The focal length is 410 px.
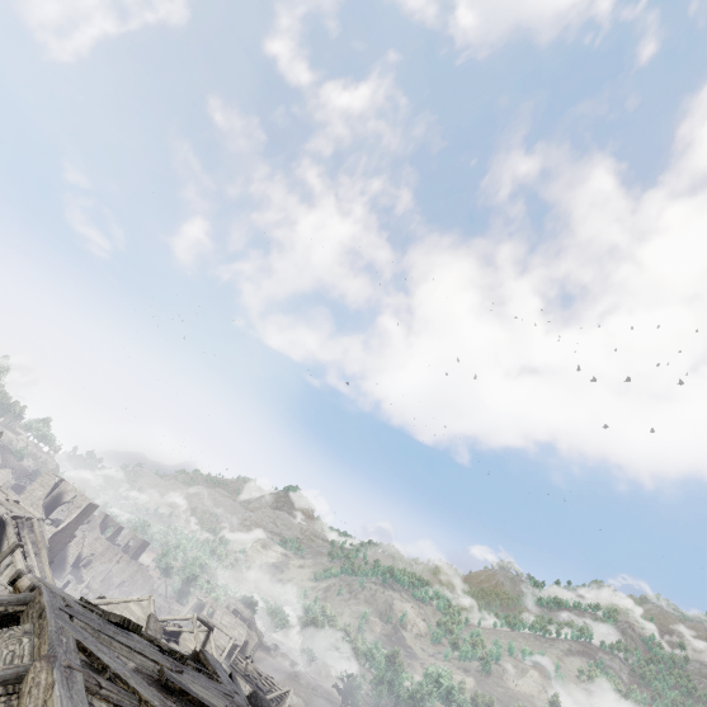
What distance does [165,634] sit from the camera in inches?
1660

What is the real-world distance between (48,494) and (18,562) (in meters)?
21.6

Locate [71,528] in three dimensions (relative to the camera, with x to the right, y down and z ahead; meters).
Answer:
(-34.55, 21.38, 47.63)

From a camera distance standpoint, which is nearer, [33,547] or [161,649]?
[161,649]

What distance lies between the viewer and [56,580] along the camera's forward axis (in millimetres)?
60756

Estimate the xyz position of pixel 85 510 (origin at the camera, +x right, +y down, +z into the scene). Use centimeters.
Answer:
(-3317, 1940, 4818)

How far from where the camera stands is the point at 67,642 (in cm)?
521

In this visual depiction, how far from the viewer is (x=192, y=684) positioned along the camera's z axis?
6897mm

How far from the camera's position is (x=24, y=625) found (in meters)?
5.55

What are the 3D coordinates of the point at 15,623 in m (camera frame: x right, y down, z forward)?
(-5.35, 4.27, 6.12)

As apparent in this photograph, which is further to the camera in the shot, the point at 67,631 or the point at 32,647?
the point at 67,631

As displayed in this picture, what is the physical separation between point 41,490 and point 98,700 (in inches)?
2123

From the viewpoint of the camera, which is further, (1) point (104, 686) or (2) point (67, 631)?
(2) point (67, 631)

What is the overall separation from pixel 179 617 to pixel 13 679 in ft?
142

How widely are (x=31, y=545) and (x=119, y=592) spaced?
47.1 meters

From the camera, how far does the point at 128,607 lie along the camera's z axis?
31.8 metres

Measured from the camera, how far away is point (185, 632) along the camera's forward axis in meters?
42.3

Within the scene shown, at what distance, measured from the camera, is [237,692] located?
8.76 metres

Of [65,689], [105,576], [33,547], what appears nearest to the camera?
[65,689]

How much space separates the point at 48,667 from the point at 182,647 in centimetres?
4791

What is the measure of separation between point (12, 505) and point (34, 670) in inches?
1440

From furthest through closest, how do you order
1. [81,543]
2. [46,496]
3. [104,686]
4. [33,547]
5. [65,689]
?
[81,543] → [46,496] → [33,547] → [104,686] → [65,689]

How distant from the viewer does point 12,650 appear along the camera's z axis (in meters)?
4.91
